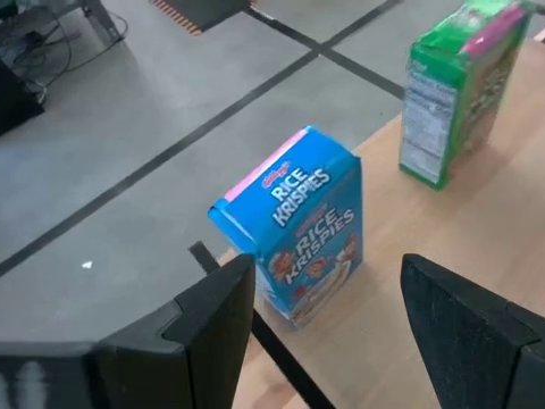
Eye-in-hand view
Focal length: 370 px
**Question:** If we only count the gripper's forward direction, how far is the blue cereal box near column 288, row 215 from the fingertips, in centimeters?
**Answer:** 6.1 centimeters more.

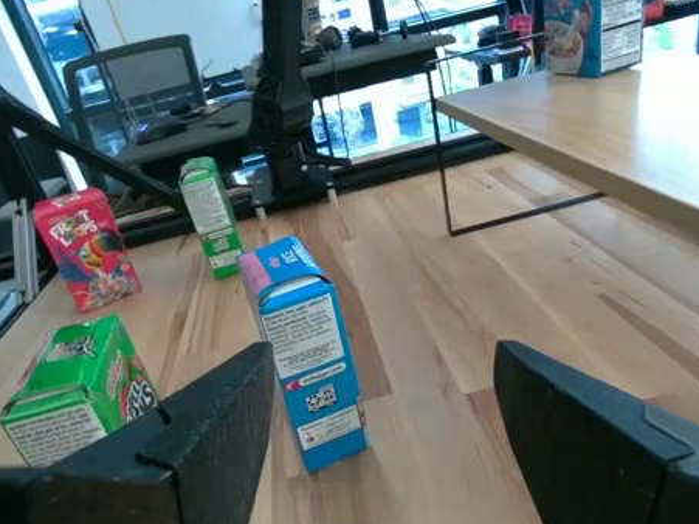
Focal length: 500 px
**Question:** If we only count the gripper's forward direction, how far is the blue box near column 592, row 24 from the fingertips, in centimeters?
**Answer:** 34.4 centimeters more.

